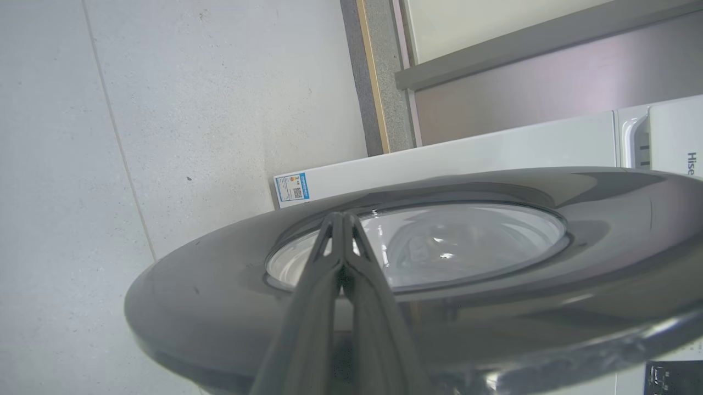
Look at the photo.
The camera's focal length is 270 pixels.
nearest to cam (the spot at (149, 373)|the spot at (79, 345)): The spot at (79, 345)
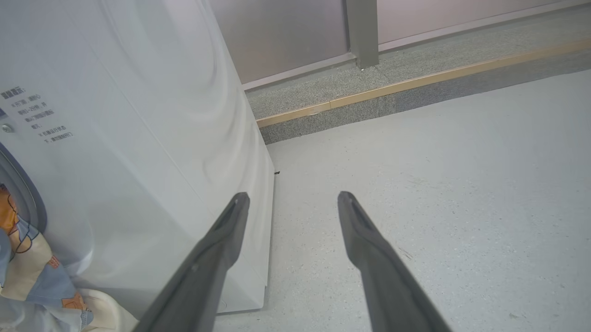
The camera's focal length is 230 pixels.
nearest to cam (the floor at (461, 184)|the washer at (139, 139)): The washer
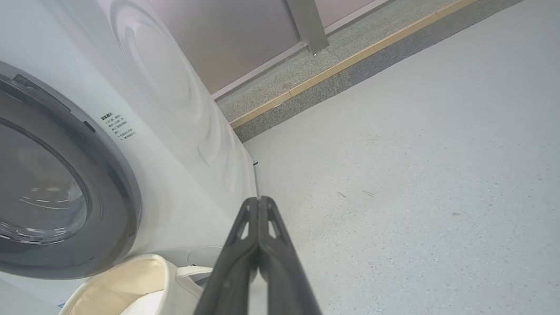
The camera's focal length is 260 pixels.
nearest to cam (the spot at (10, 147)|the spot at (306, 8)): The spot at (10, 147)
